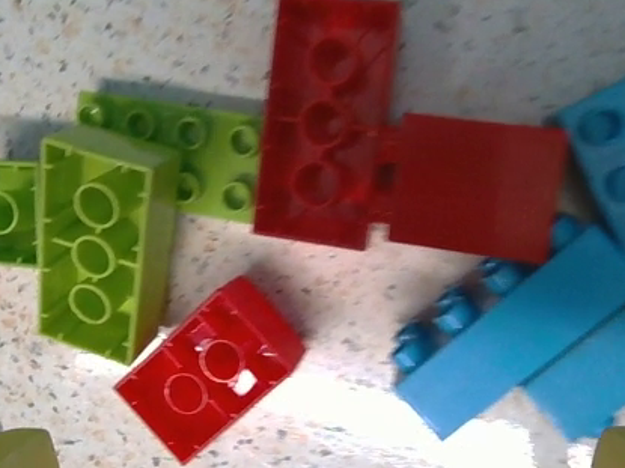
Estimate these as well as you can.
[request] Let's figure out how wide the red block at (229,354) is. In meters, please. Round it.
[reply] 0.03 meters.
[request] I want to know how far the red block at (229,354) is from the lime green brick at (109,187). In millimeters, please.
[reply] 58 millimeters.
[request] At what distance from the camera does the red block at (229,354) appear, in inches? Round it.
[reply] 7 inches.
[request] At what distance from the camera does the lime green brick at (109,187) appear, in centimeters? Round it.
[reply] 16 centimeters.
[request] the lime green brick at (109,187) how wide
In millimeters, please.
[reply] 36 millimeters.
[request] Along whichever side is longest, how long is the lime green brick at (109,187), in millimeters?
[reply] 65 millimeters.
